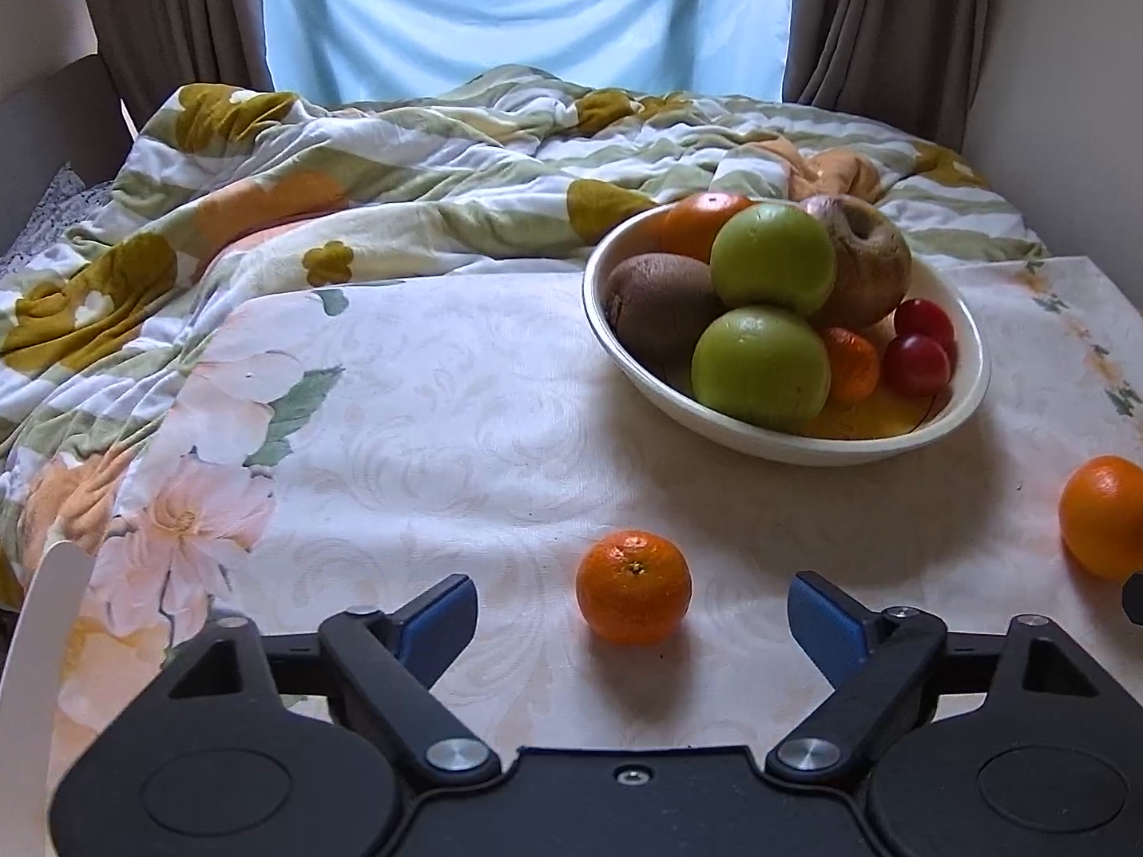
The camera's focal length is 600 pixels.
Q1. What's the distance to the green fruit at (773, 255) from the camera position?
A1. 216mm

Q2. How wide is the orange at (631, 580), for grasping purposes?
A2. 35mm

Q3. Which is the more distant of the white fruit bowl at (635, 237) and the orange at (631, 580)?
A3. the white fruit bowl

